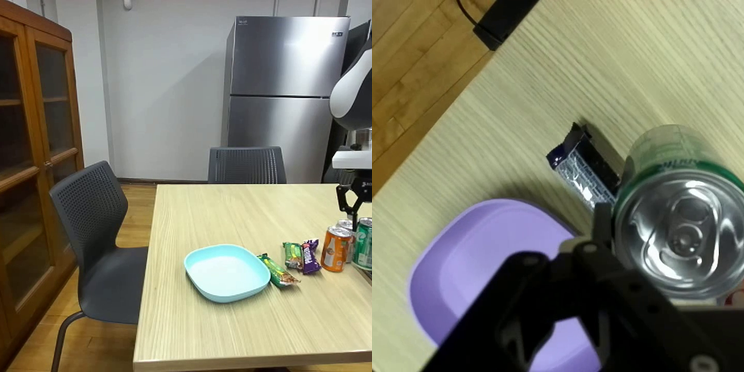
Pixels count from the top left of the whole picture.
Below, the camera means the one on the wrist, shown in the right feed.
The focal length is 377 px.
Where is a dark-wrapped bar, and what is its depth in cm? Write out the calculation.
Location: (586, 176)
Opposite edges: (564, 182), (602, 157)
Apparent size = sqrt((602 - 564)^2 + (182 - 157)^2) = 45 px
True size: about 3.8 cm
Distance from the camera = focal length * true size / apparent size = 377 * 3.8 / 45 = 31.8 cm
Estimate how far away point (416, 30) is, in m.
1.066
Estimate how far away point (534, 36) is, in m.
0.296
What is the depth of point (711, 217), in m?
0.142
